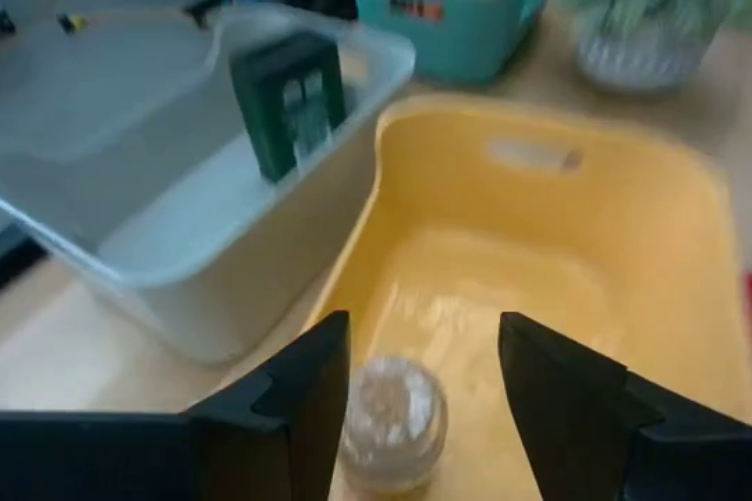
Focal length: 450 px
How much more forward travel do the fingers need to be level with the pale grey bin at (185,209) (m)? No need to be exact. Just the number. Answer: 0.18
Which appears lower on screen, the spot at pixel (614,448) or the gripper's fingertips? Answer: the spot at pixel (614,448)
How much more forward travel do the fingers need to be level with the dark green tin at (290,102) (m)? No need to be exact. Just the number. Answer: 0.17
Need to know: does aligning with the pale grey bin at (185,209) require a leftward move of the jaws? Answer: yes
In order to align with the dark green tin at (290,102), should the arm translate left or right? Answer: left
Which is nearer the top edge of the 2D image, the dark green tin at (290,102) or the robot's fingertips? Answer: the dark green tin at (290,102)
